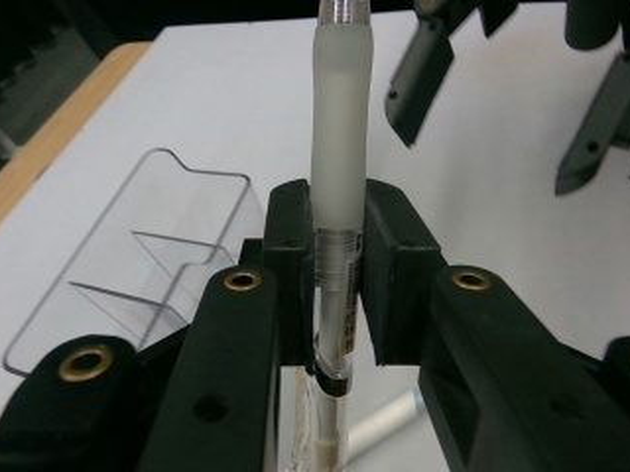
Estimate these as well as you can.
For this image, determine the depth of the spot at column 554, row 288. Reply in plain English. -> The spot at column 554, row 288 lies at roughly 248mm from the camera.
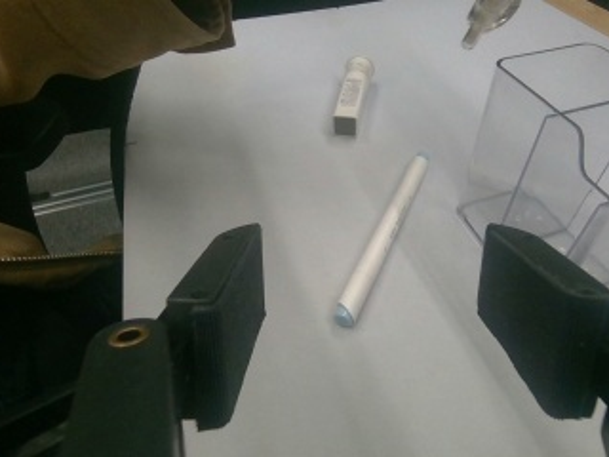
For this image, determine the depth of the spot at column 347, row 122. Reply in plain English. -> The spot at column 347, row 122 lies at roughly 319mm from the camera.
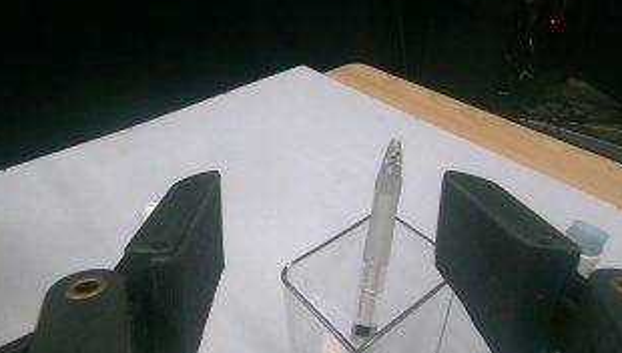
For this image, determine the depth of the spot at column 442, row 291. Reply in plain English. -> The spot at column 442, row 291 lies at roughly 178mm from the camera.
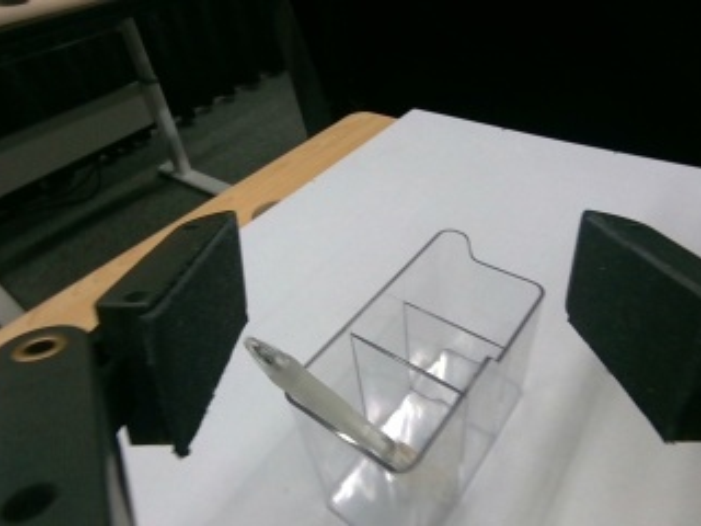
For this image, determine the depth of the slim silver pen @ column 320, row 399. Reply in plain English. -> The slim silver pen @ column 320, row 399 lies at roughly 189mm from the camera.
